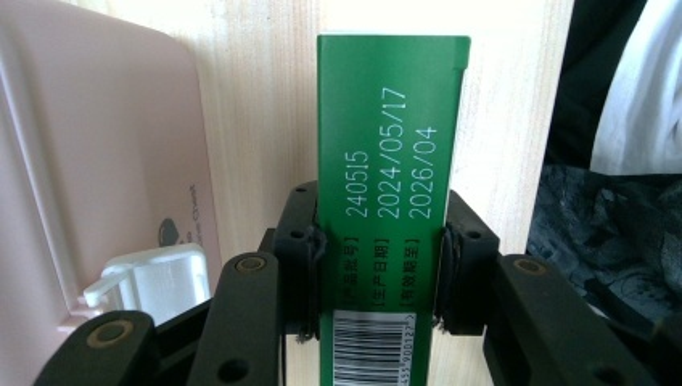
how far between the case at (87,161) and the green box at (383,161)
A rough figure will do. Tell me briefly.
Around 10 centimetres, point to point.

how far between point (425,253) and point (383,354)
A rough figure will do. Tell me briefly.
Around 3 centimetres, point to point.

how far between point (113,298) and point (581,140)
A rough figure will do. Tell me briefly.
Around 31 centimetres, point to point.

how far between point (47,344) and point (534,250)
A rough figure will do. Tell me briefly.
Around 29 centimetres, point to point.

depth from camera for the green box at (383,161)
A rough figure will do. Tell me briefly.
Roughly 7 centimetres from the viewpoint.

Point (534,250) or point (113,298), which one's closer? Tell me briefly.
It's point (113,298).

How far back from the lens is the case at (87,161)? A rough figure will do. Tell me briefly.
It's about 11 centimetres away.

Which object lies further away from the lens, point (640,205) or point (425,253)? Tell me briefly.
point (640,205)

